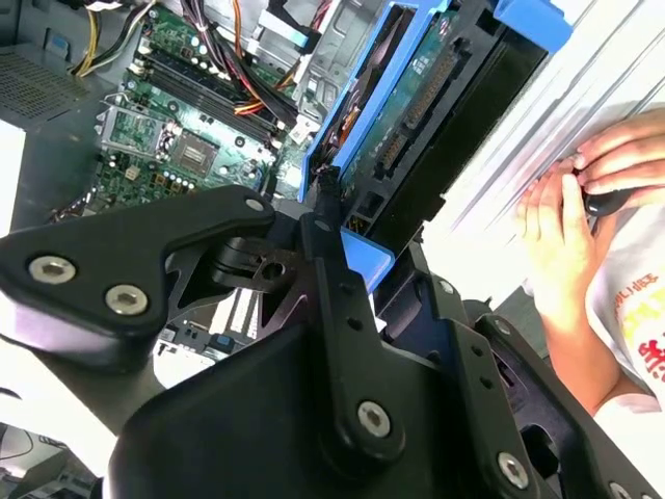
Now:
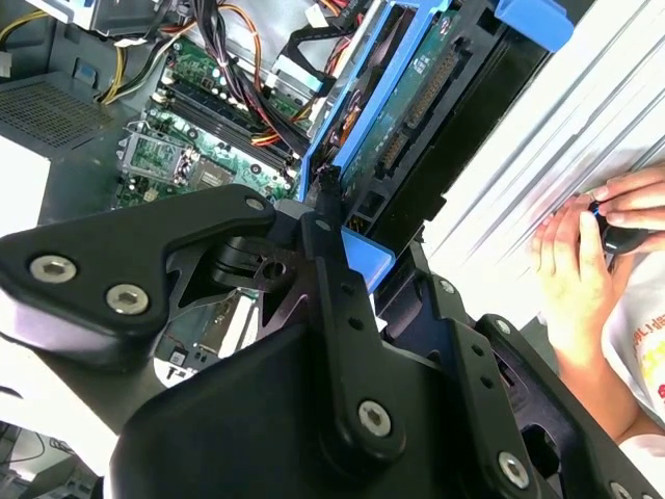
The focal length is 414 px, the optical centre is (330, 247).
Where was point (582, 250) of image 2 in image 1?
[565, 213]
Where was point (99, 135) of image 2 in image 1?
[75, 107]
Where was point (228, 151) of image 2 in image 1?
[210, 124]
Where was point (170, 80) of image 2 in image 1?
[148, 50]
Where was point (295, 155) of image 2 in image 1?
[280, 124]
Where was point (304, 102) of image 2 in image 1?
[287, 70]
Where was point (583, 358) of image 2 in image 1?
[567, 321]
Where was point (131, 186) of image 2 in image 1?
[111, 163]
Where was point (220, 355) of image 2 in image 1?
[211, 332]
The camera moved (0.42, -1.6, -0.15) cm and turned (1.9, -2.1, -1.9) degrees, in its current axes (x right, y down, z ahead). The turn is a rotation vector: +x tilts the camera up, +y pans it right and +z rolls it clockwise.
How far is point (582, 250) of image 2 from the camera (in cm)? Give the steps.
Match in image 1: (565, 213)
Lens distortion: small
Corrected for the turn = (565, 213) rotated by (-1.9, 2.1, 1.9) degrees = (586, 234)
Shift in y = 234 - 250 = -16 px
Pixels from centre = 234 - 247 = -13 px
Depth = (focal length × move down - pixels from centre × move ahead) / shift = (414 × (-1.6) - (-13) × (-0.15)) / (-16) = (-662.4 - 1.95) / (-16) = -664.35 / (-16) = 41.5 cm
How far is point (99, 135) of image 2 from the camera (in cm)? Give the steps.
Match in image 1: (75, 107)
Lens distortion: small
Corrected for the turn = (75, 107) rotated by (-1.9, 2.1, 1.9) degrees = (102, 117)
Shift in y = 117 - 135 = -18 px
Pixels from centre = 117 - 247 = -130 px
Depth = (focal length × move down - pixels from centre × move ahead) / shift = (414 × (-1.6) - (-130) × (-0.15)) / (-18) = (-662.4 - 19.5) / (-18) = -681.9 / (-18) = 37.9 cm
